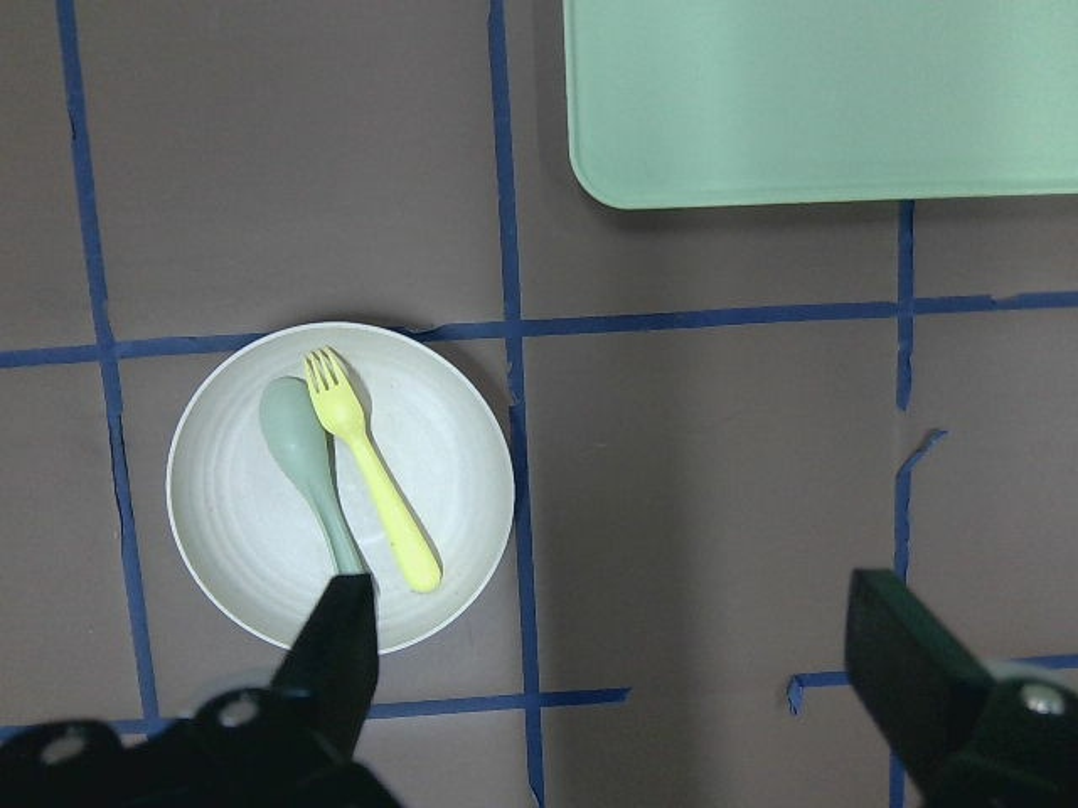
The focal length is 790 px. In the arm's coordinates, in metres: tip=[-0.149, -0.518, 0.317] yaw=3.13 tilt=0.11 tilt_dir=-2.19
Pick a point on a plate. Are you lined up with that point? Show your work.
Plate: pixel (245, 529)
Spot straight below the gripper: (551, 404)
Gap right in the picture ≈ -0.187 m
Gap up in the picture ≈ -0.072 m
Picture right, in the arm's axes = (cos(yaw), sin(yaw)) = (cos(3.13), sin(3.13)) = (-1.000, 0.012)
Picture up, in the arm's axes = (-sin(yaw), cos(yaw)) = (-0.012, -1.000)
Move = gap right * picture right + gap up * picture up = -0.187 * (-1.000, 0.012) + (-0.072) * (-0.012, -1.000) = (0.188, 0.070) m
Target = tip + move = (-0.149, -0.518) + (0.188, 0.070) = (0.039, -0.448) m
Length of the move = sqrt(0.188^2 + 0.070^2) = 0.201 m
Lined up (within 0.02 m)? 0.201 >= 0.02, so no
